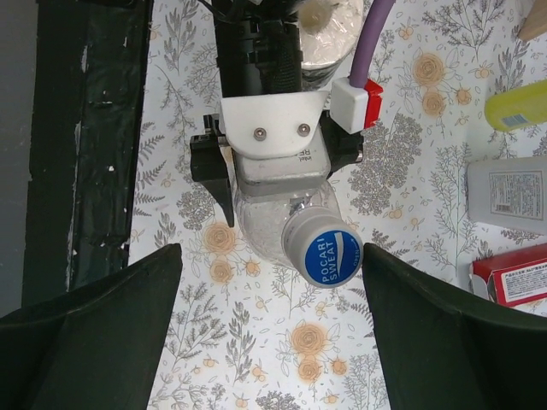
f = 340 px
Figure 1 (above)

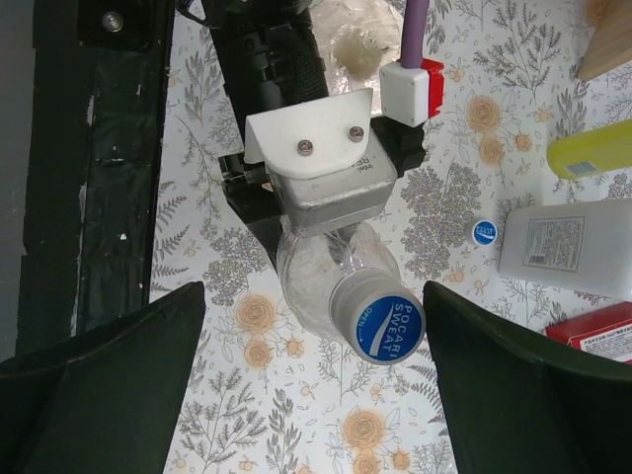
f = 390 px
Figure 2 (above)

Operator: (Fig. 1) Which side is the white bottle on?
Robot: right
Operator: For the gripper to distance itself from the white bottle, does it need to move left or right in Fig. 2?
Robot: left
